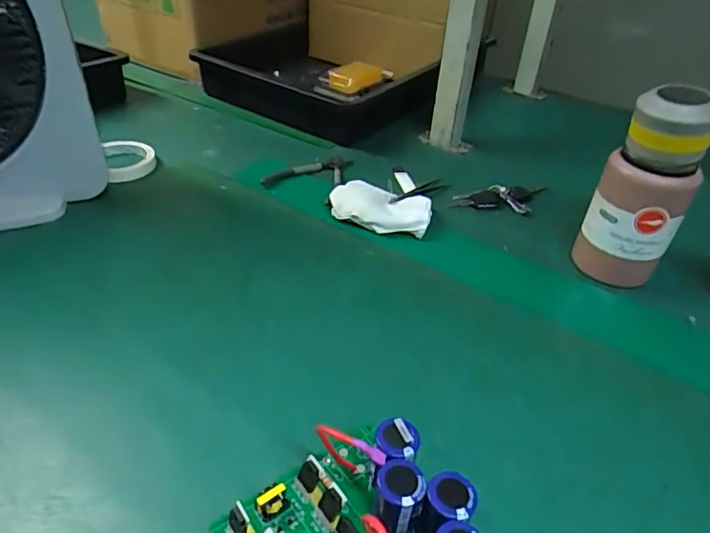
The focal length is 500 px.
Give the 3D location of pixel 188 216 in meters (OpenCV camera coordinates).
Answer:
(-0.214, -0.065, 0.645)

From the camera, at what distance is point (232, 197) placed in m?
0.66

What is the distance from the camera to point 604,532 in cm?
35.1

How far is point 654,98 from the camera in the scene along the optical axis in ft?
1.59

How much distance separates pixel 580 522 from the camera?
35.6 cm

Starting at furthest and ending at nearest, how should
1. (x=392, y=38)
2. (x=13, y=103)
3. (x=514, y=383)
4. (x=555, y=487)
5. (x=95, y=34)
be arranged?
(x=392, y=38), (x=95, y=34), (x=13, y=103), (x=514, y=383), (x=555, y=487)

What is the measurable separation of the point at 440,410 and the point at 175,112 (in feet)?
2.26

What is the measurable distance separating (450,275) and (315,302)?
0.15 m

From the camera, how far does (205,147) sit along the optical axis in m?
0.76

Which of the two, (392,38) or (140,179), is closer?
(140,179)

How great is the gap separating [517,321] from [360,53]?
76.8cm

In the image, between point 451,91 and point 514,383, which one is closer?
point 514,383

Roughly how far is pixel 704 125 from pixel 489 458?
37.0cm

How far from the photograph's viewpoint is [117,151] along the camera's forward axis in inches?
27.59

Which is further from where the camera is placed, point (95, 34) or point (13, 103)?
point (95, 34)

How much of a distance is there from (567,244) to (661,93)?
0.659 feet

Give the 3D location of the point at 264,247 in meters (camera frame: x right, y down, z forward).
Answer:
(-0.107, -0.022, 0.592)

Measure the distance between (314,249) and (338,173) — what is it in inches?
7.05

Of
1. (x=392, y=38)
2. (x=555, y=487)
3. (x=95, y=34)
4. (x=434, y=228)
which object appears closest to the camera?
(x=555, y=487)

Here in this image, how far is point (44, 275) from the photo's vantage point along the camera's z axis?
0.52m

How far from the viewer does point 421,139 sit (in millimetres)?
826

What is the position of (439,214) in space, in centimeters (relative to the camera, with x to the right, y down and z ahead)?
(11.0, -6.8, 65.9)

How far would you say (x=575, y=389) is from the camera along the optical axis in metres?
0.45
